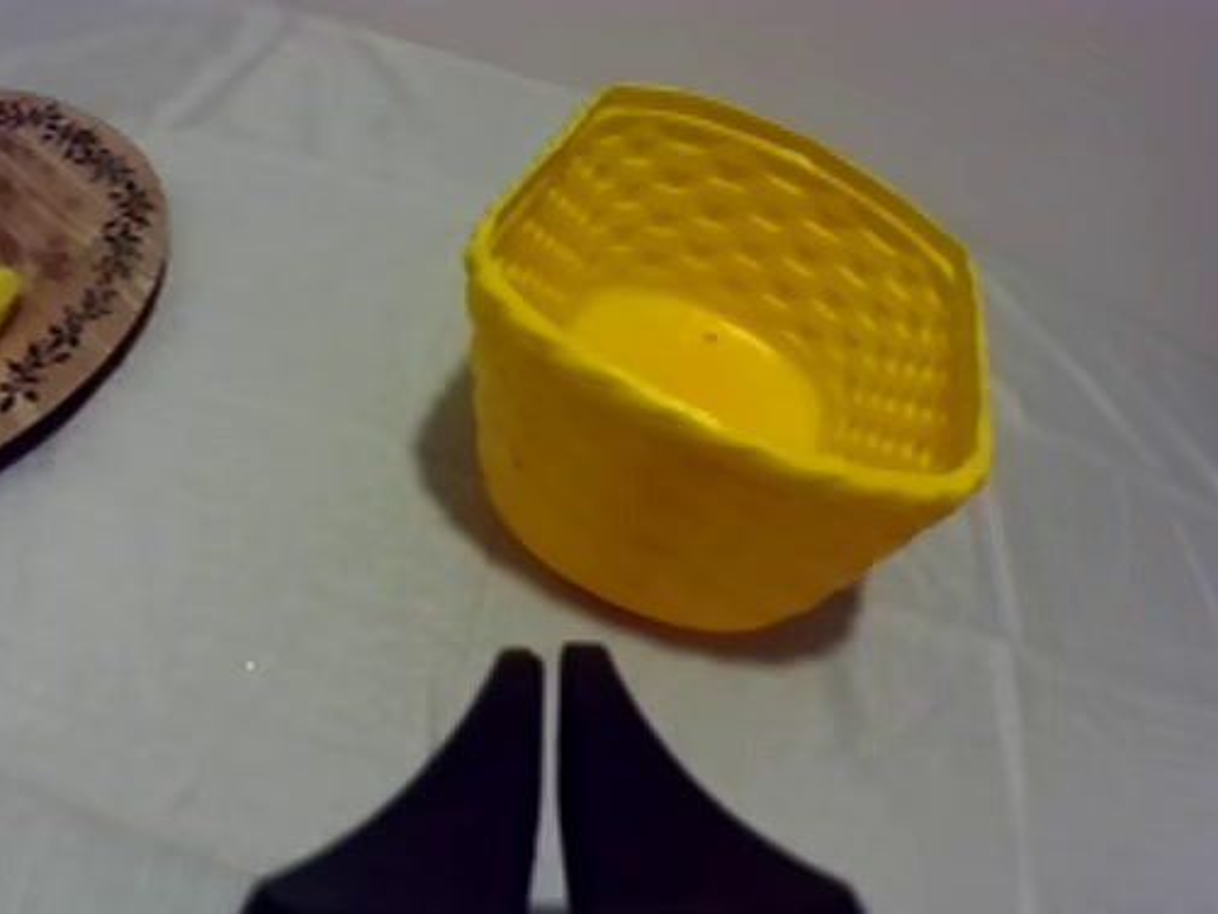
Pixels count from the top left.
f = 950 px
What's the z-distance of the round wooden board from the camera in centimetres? 37.9 cm
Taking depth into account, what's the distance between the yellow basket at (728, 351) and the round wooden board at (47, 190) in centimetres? 33.6 cm
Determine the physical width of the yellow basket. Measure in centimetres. 16.8 cm
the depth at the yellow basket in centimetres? 44.7 cm
